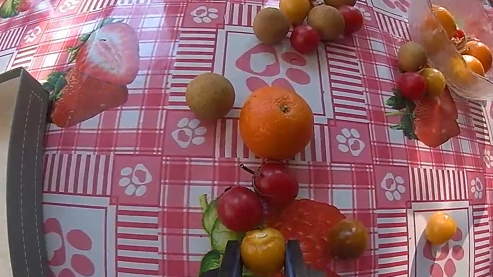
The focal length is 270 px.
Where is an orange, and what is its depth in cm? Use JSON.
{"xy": [276, 122], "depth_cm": 12.6}
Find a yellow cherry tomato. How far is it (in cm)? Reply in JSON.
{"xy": [263, 251], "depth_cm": 11.2}
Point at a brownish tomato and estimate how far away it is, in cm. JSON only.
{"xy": [348, 239], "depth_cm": 13.3}
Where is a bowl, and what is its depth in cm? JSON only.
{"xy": [461, 40], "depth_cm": 17.8}
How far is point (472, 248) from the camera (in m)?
0.17
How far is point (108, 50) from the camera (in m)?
0.15
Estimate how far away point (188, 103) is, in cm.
13.9
